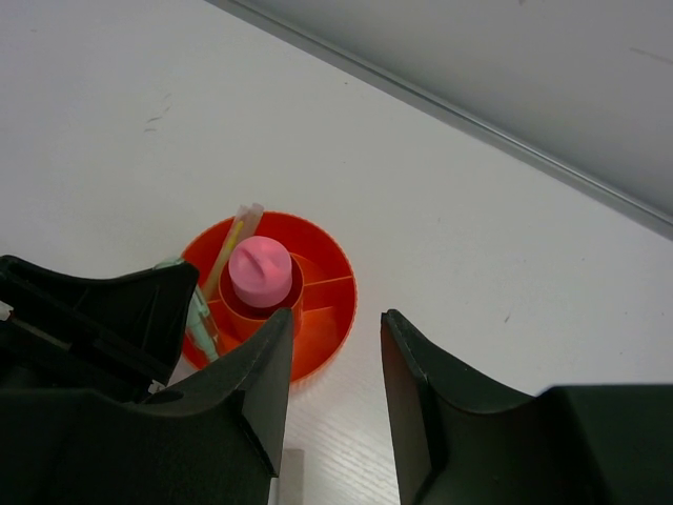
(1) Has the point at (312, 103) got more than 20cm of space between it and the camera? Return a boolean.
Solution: true
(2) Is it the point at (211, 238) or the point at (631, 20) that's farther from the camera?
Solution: the point at (631, 20)
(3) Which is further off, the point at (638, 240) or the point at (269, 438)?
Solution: the point at (638, 240)
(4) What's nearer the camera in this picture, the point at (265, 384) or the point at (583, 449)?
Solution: the point at (583, 449)
